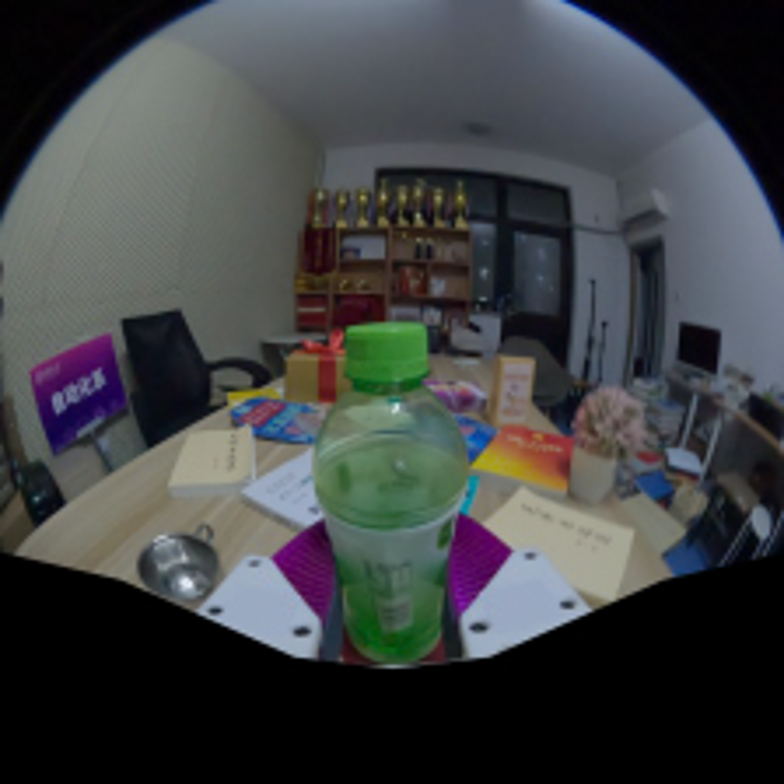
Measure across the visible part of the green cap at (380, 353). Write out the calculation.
Physical size ≈ 2.3 cm
Edges: (348, 353), (425, 353)
Size in pixels = 425 - 348 = 77 px
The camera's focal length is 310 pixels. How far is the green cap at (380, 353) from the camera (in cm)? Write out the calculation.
Distance from the camera = focal length · physical size / size in pixels = 310 · 2.3 / 77 = 9.3 cm
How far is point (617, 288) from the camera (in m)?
2.784
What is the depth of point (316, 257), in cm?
286.3
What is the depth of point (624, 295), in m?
2.785
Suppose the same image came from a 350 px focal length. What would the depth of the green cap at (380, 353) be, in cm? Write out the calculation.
Distance from the camera = focal length · physical size / size in pixels = 350 · 2.3 / 77 = 10.5 cm
